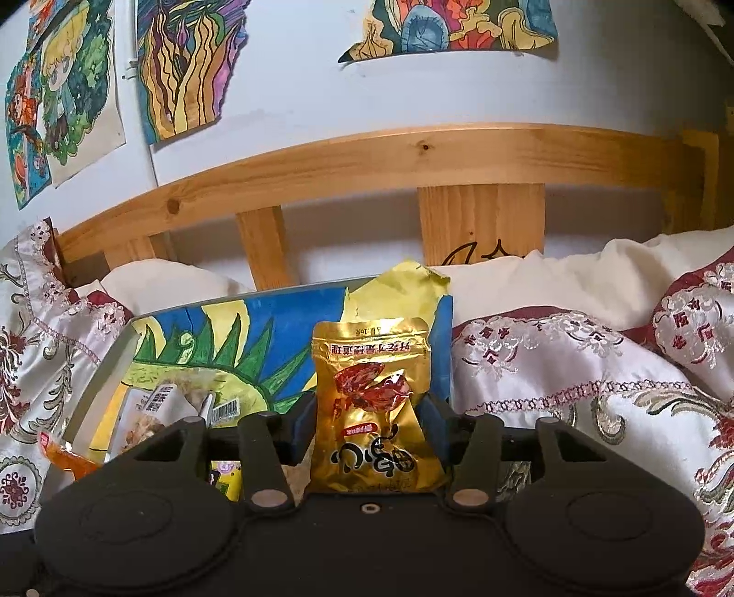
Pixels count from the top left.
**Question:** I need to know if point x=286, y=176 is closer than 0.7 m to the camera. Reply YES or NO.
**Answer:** YES.

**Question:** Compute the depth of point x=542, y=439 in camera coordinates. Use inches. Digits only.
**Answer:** 3.0

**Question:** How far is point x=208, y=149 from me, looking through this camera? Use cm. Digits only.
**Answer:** 35.8

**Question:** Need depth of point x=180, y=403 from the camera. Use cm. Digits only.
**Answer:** 22.3

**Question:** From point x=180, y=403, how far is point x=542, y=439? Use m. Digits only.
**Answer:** 0.239

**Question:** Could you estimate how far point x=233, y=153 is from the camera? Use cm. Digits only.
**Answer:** 35.7

